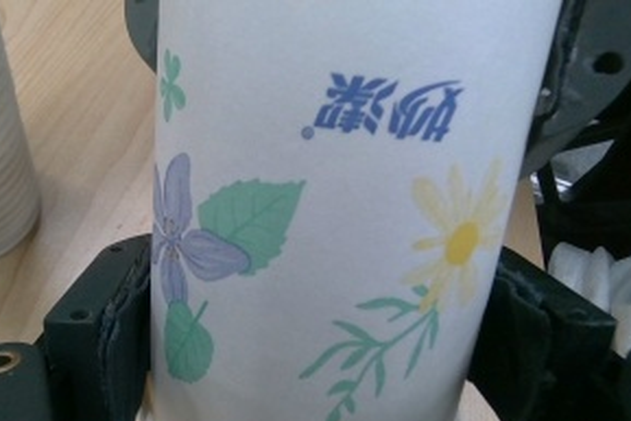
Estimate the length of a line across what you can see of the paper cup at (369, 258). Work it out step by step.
Physical size ~ 5.2 cm
Opposite edges: (156, 250), (494, 264)
Apparent size = sqrt((494 - 156)**2 + (264 - 250)**2) = 338 px
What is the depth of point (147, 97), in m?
0.275
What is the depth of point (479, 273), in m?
0.071
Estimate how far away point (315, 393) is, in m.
0.069
